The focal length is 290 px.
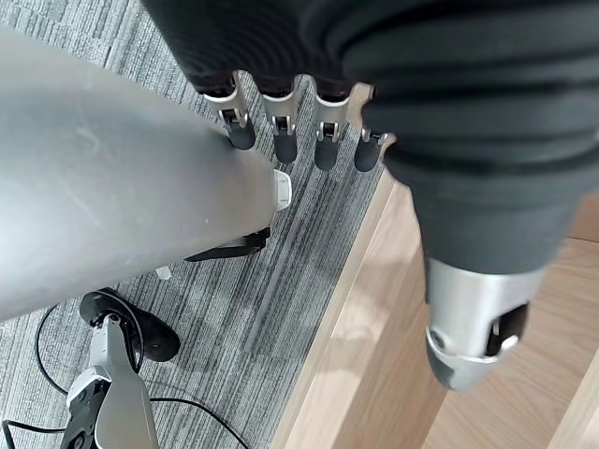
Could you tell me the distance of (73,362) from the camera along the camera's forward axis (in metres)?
0.55

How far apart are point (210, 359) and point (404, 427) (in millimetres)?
461

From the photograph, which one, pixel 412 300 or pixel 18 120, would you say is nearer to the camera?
pixel 18 120

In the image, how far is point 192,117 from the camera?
0.14 meters

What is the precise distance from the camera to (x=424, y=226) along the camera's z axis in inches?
2.47

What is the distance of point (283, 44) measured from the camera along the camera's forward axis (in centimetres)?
6.6

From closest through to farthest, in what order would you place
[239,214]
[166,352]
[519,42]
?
[519,42], [239,214], [166,352]

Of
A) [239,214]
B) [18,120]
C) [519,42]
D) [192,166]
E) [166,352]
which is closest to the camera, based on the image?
[519,42]

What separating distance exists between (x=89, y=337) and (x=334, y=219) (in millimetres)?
510

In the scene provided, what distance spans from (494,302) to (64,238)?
0.10 metres

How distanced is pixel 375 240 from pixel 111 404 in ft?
1.54

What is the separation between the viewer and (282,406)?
657 mm

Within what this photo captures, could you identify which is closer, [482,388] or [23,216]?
[23,216]

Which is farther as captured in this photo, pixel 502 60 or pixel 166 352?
pixel 166 352

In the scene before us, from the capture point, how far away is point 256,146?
1.786ft

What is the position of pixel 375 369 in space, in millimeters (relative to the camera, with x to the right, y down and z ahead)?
(147, 273, 627)

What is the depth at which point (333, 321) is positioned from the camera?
1.964ft

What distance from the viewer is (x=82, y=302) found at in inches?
19.72

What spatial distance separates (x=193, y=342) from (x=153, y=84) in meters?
0.47

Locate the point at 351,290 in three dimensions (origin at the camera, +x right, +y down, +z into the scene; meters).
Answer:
(0.089, 0.097, 0.582)

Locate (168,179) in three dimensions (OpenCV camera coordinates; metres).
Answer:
(-0.051, -0.023, 0.110)

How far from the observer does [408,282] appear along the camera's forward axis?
0.61 m

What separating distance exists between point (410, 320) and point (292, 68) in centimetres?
63.3
